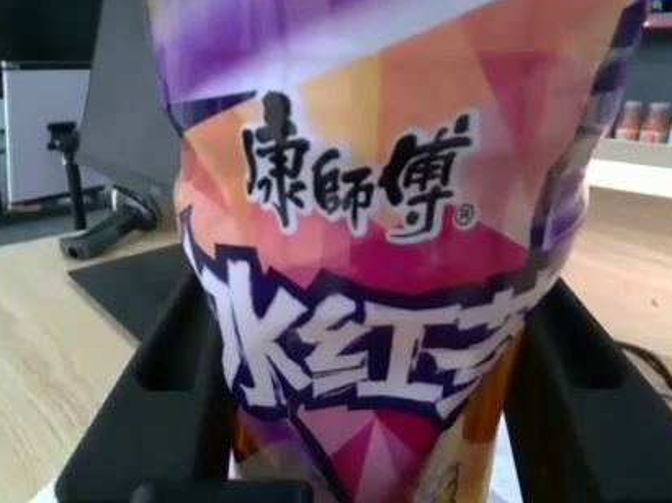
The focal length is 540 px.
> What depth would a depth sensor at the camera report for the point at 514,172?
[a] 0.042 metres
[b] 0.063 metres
b
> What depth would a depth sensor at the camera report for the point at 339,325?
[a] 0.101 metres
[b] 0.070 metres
b
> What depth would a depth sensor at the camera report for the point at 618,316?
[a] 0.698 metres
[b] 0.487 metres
b
